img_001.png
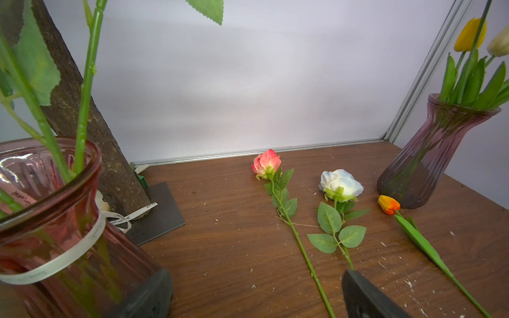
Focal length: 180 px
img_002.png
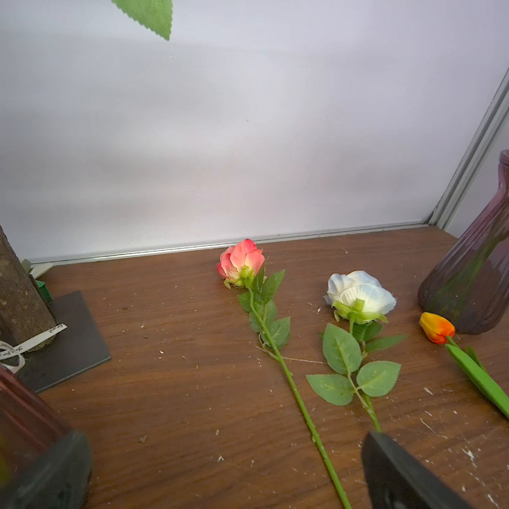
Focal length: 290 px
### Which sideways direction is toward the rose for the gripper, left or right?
right

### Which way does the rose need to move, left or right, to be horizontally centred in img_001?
left

